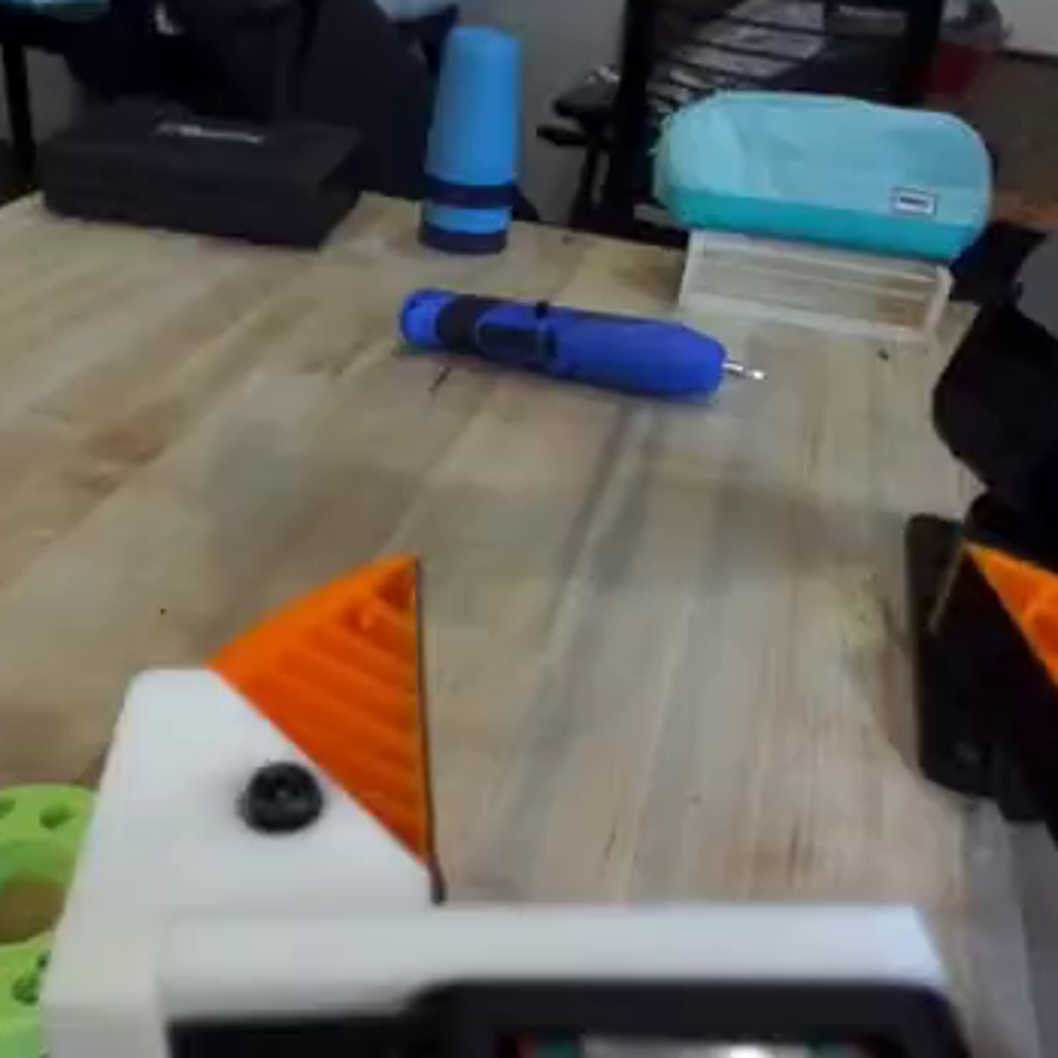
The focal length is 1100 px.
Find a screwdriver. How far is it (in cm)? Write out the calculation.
Pixel: (562, 341)
Endpoints: (397, 323), (724, 368)
Span in the image = sqrt((724 - 397)^2 + (368 - 323)^2) = 330 px
Real span ≈ 20.7 cm
Distance = focal length * real span / span in the image = 1100 * 20.7 / 330 = 69.0 cm
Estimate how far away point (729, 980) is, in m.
0.098
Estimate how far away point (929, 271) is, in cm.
78.7
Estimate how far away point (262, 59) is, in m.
1.651
